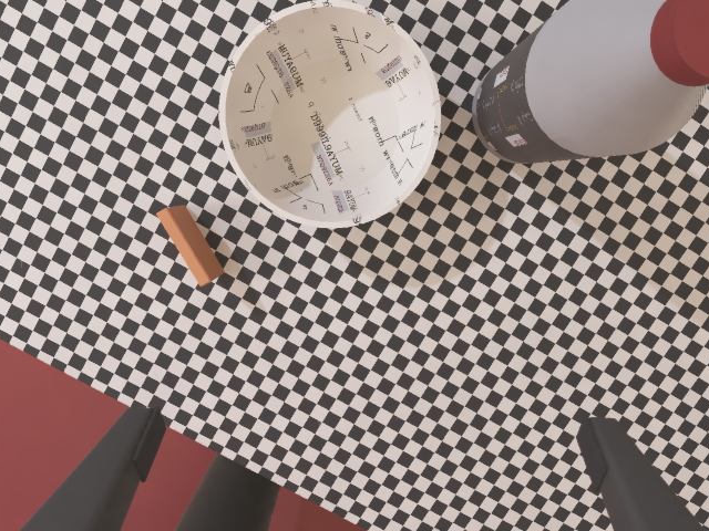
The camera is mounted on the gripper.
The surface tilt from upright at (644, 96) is 28 deg.
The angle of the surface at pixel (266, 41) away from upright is 8 deg.
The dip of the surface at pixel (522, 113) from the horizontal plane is 90 deg.
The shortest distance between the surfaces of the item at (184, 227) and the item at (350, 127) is 5.3 cm.
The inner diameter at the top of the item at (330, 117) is 11.4 cm.
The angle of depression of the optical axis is 81 deg.
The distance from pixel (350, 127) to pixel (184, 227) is 12.0 cm.
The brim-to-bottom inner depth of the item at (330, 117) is 4.7 cm.
